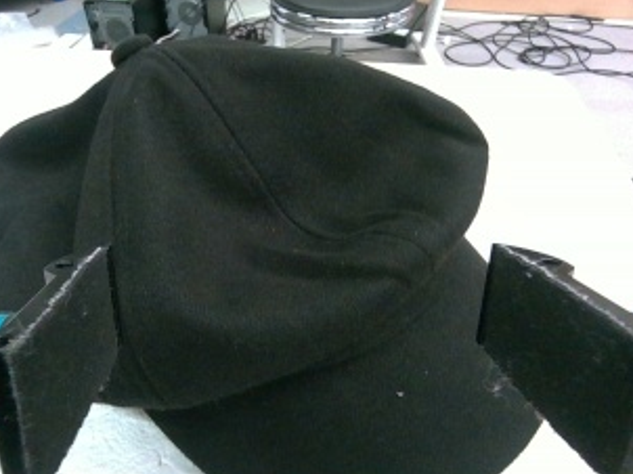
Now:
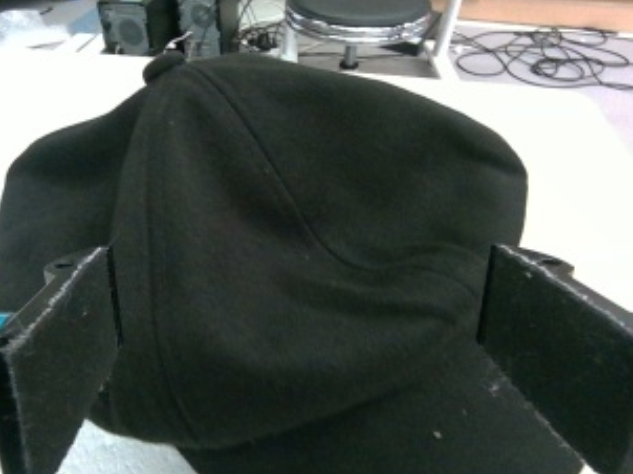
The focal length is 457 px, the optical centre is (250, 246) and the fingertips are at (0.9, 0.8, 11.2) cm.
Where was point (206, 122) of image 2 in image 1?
[170, 100]
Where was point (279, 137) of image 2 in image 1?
[243, 113]
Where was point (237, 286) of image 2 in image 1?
[201, 254]
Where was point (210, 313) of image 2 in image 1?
[171, 277]
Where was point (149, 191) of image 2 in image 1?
[114, 166]
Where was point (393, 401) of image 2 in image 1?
[356, 363]
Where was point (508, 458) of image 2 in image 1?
[468, 415]
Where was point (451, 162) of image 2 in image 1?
[412, 134]
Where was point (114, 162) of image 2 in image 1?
[82, 143]
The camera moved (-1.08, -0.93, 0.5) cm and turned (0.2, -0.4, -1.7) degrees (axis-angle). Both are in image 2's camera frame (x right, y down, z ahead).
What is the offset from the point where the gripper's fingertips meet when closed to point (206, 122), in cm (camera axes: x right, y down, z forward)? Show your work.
Same point in image 1: (170, 100)
Lens distortion: small
Corrected for the turn = (170, 100) rotated by (-0.2, 0.4, 1.7) degrees = (178, 100)
Disparity in x = 178 - 206 = -28 px
Pixels from centre = 178 - 250 = -72 px
Depth = (focal length × move right - pixels from centre × move ahead) / disparity = (457 × (-1.08) - (-72) × 0.5) / (-28) = (-493.56 - (-36)) / (-28) = -457.56 / (-28) = 16.3 cm
Right of the camera = (x - centre x) × depth / focal length = (206 - 250) × 16.3 / 457 = -1.6 cm
Down from the camera = (y - centre y) × depth / focal length = (122 - 246) × 16.3 / 457 = -4.4 cm
From the fingertips = (right, down, depth) - fingertips = (-1.6, -4.4, 16.3) - (0.9, 0.8, 11.2) = (-2.5, -5.2, 5.1) cm
Would closing now pinch that exact spot? no
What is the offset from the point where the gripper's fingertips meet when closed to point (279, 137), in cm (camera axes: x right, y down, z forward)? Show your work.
Same point in image 1: (243, 113)
Lens distortion: small
Corrected for the turn = (243, 113) rotated by (-0.2, 0.4, 1.7) degrees = (250, 115)
Disparity in x = 250 - 279 = -29 px
Pixels from centre = 250 - 250 = 0 px
Depth = (focal length × move right - pixels from centre × move ahead) / disparity = (457 × (-1.08) - 0 × 0.5) / (-29) = (-493.56 - 0) / (-29) = -493.56 / (-29) = 17.0 cm
Right of the camera = (x - centre x) × depth / focal length = (279 - 250) × 17.0 / 457 = 1.1 cm
Down from the camera = (y - centre y) × depth / focal length = (137 - 246) × 17.0 / 457 = -4.1 cm
From the fingertips = (right, down, depth) - fingertips = (1.1, -4.1, 17.0) - (0.9, 0.8, 11.2) = (0.2, -4.9, 5.8) cm
Would closing now pinch that exact spot? no
